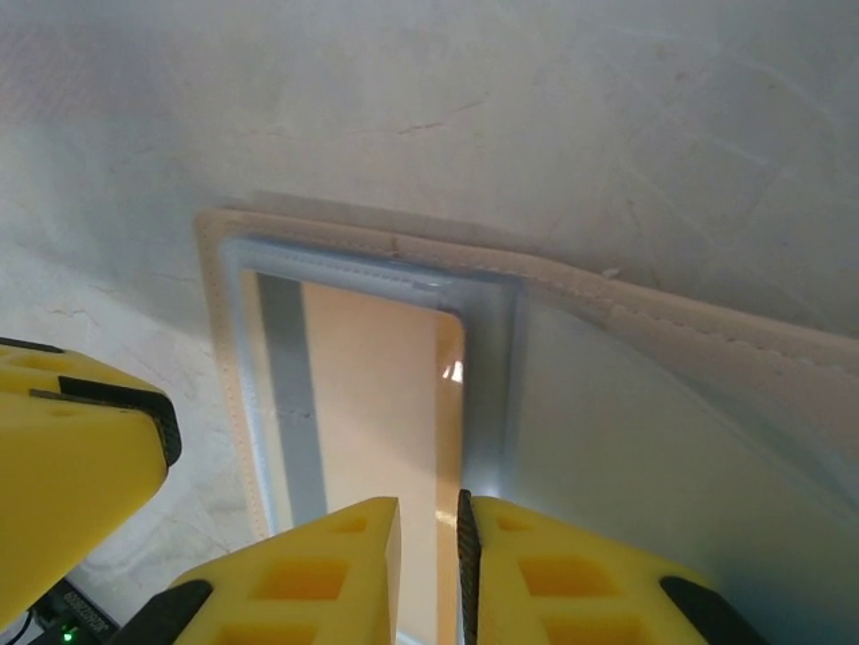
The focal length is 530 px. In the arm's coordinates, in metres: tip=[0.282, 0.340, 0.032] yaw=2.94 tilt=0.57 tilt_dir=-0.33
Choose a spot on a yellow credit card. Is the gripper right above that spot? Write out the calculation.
Yellow credit card: at (377, 405)
Going straight down, the gripper lands at: (467, 481)
Gap right in the image ~ -0.021 m
Gap up in the image ~ 0.012 m
Image right, in the arm's axes = (cos(yaw), sin(yaw)) = (cos(2.94), sin(2.94)) = (-0.980, 0.200)
Image up, in the arm's axes = (-sin(yaw), cos(yaw)) = (-0.200, -0.980)
Move = gap right * image right + gap up * image up = -0.021 * (-0.980, 0.200) + 0.012 * (-0.200, -0.980) = (0.018, -0.016) m
Goal = tip + move = (0.282, 0.340) + (0.018, -0.016) = (0.300, 0.324) m
Distance to move = sqrt(0.018**2 + (-0.016)**2) = 0.024 m
Lined up (within 0.02 m)? 0.024 >= 0.02, so no
